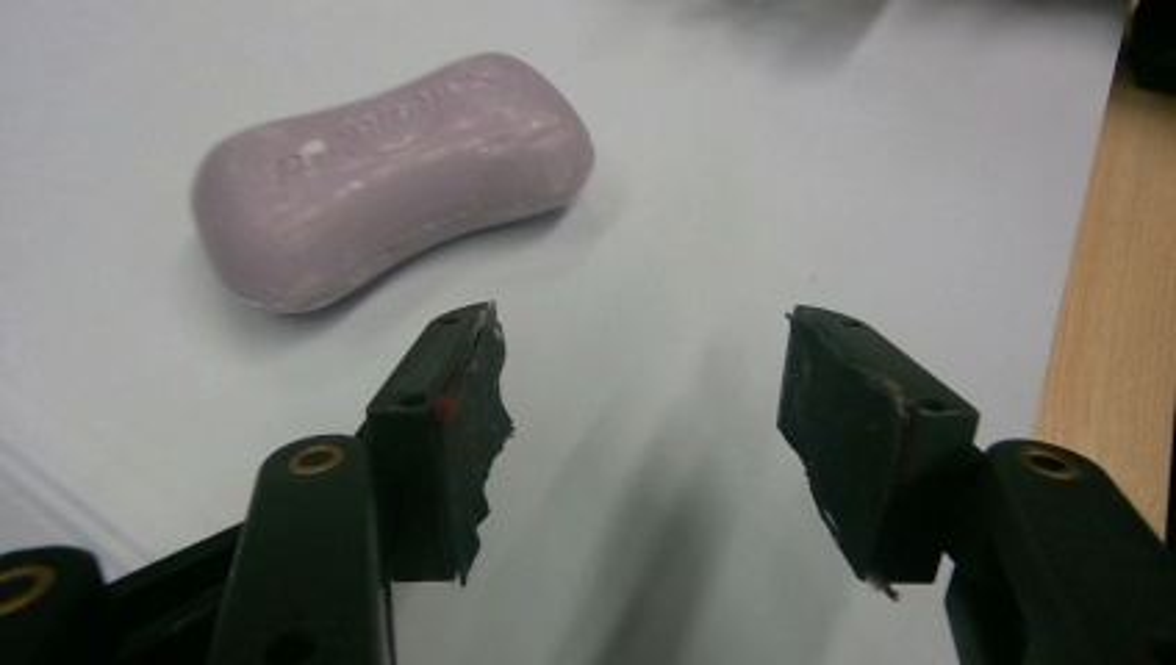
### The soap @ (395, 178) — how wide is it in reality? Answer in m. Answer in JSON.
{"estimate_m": 0.039}

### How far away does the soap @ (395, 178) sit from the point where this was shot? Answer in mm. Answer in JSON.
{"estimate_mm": 133}

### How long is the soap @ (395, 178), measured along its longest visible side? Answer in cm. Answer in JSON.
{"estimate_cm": 9.0}

